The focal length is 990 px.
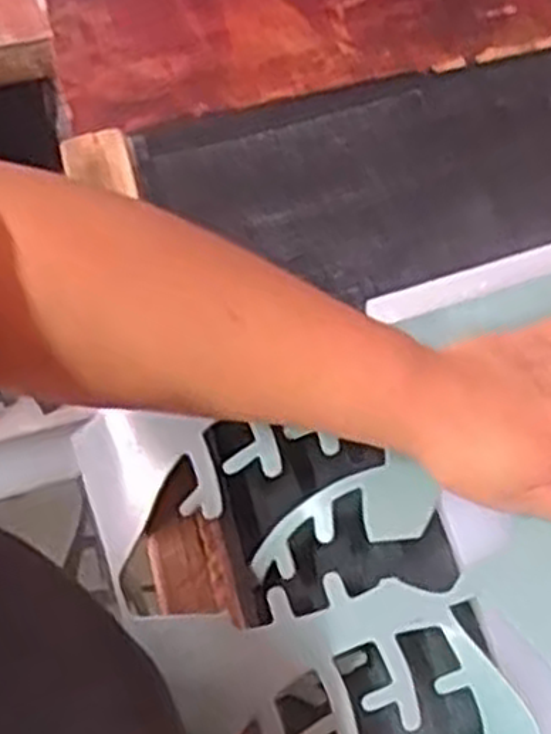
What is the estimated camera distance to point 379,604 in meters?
0.429

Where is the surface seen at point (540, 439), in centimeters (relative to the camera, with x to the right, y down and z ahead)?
(11.3, 3.1, 41.3)

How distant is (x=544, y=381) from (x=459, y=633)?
120mm

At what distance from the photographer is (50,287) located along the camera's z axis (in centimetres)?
34.6

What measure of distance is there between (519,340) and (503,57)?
0.204 m

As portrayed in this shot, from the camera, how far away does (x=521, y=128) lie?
552 mm

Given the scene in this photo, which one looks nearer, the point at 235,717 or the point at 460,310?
the point at 235,717

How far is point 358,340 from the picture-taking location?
1.328 ft

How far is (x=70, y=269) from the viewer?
346 millimetres

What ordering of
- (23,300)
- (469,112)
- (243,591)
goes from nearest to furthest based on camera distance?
(23,300) < (243,591) < (469,112)

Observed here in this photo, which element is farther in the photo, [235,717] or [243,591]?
[243,591]

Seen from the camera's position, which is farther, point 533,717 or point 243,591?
point 243,591

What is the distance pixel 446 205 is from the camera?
537 mm

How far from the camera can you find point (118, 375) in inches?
14.66

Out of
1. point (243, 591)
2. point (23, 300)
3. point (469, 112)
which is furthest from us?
point (469, 112)

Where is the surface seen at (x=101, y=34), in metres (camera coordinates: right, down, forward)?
(-0.096, -0.186, 0.607)

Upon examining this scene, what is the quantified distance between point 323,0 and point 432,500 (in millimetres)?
318

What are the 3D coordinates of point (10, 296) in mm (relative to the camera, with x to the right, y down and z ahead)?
(-86, -22, 343)

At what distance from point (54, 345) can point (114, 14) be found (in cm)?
31.8

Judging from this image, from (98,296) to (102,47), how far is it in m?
0.297

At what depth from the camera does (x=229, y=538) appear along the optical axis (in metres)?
0.464

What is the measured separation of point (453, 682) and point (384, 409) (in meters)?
0.125

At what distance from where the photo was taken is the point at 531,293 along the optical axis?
0.486 meters
